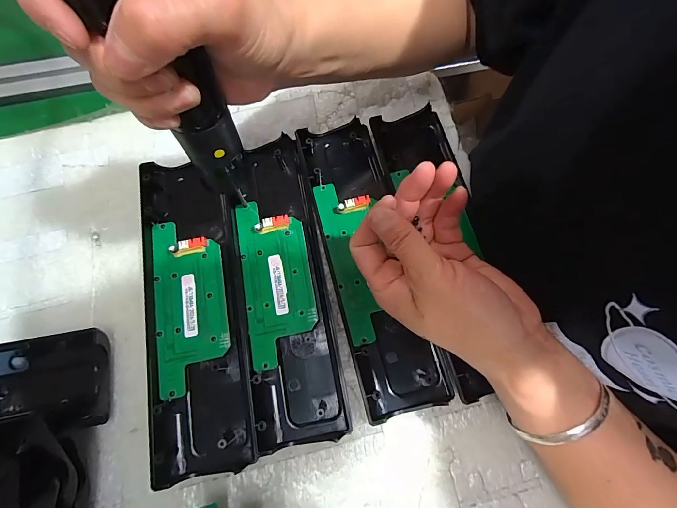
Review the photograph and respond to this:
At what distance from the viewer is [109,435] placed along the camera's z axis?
0.248 m

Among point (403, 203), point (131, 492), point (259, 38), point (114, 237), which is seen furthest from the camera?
point (114, 237)

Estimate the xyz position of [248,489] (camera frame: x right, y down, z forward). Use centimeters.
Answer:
(-6.4, 16.8, 23.8)

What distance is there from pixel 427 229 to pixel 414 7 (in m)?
0.156

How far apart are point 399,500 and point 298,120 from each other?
0.329 m

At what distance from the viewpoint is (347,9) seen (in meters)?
0.204

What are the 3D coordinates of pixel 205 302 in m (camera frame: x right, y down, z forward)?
(-0.106, 0.038, 0.265)

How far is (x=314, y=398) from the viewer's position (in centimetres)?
25.0

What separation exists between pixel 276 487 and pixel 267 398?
60 millimetres

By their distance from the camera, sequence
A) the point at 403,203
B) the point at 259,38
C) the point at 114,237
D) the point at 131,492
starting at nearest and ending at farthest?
the point at 259,38 < the point at 403,203 < the point at 131,492 < the point at 114,237

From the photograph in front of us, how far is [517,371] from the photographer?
0.568 feet

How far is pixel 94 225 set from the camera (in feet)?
0.959

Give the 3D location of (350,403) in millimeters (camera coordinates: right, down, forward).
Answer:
(9, 113, 252)

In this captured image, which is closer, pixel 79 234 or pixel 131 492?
pixel 131 492

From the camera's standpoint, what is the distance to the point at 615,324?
16.3cm

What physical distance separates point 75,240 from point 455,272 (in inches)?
12.22

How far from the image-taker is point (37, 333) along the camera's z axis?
26.5 centimetres

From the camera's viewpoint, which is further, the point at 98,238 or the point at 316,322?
the point at 98,238

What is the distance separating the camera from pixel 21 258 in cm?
28.3

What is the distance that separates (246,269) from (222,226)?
46 mm

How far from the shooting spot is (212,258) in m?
0.275

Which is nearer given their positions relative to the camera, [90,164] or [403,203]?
[403,203]

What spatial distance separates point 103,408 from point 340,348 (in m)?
0.183
